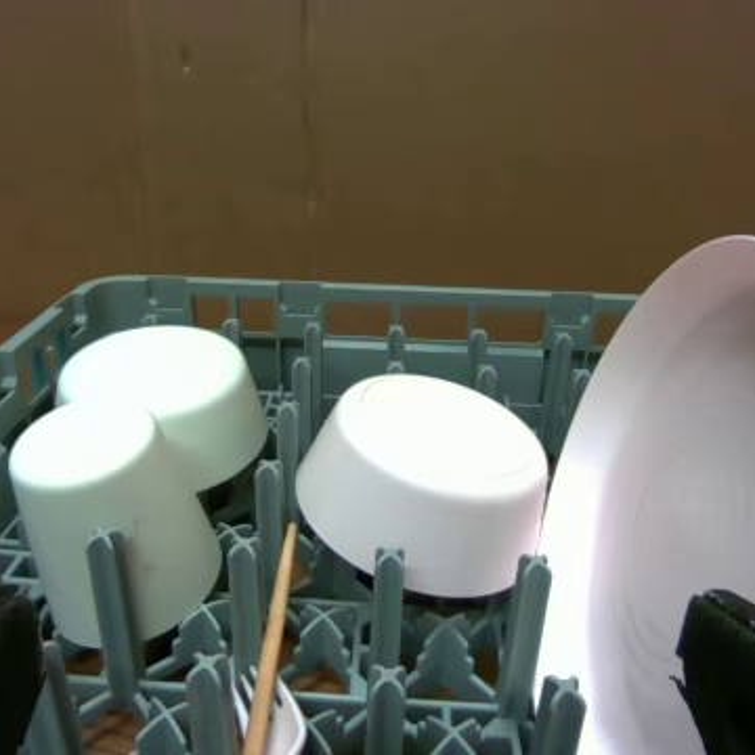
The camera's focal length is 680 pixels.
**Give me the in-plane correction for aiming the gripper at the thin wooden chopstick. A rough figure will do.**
left: 3 cm, down: 12 cm

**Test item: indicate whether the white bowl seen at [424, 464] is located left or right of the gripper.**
right

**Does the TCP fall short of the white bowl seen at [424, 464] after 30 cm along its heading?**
no

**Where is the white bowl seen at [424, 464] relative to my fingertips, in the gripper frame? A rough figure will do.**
right: 2 cm, down: 8 cm, forward: 17 cm

